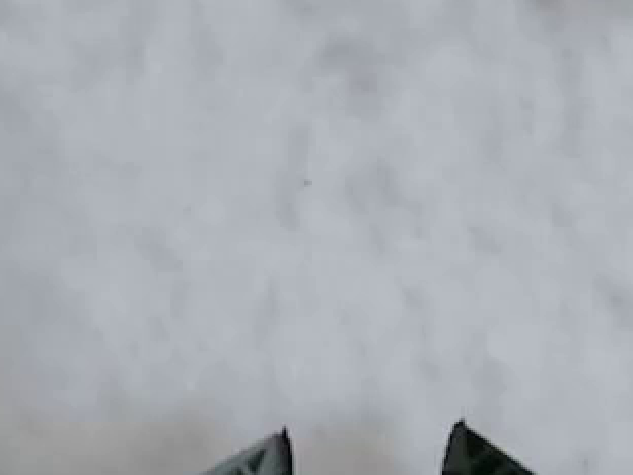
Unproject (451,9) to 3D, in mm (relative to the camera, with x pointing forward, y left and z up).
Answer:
(158, -23, 38)

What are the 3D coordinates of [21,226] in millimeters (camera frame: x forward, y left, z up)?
(165, 52, 2)

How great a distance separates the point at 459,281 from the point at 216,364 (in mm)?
43

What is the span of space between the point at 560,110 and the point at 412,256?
1.32 inches

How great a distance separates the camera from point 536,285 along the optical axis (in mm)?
143

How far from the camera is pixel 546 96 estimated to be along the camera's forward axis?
0.151 meters

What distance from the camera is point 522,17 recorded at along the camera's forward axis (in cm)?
15.5

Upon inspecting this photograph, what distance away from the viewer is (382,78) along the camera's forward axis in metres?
0.157

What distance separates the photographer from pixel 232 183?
0.522ft

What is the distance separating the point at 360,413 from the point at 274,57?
63 millimetres

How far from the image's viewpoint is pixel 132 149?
0.538ft

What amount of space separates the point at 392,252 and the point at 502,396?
29 millimetres

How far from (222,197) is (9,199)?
0.040m

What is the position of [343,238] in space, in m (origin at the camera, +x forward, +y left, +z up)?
(0.153, -0.005, 0.000)

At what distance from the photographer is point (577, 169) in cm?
14.6

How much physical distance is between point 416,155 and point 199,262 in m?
0.041

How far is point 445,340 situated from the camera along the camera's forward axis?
0.479 ft

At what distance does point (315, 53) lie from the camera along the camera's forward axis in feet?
0.527
